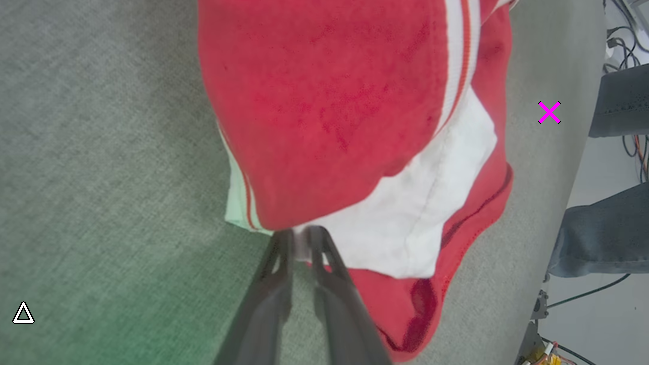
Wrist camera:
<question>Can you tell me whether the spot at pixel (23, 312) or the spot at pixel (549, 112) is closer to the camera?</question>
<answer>The spot at pixel (23, 312) is the nearer one.</answer>
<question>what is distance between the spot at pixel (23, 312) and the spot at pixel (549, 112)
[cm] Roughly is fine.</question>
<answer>About 36 cm apart.</answer>
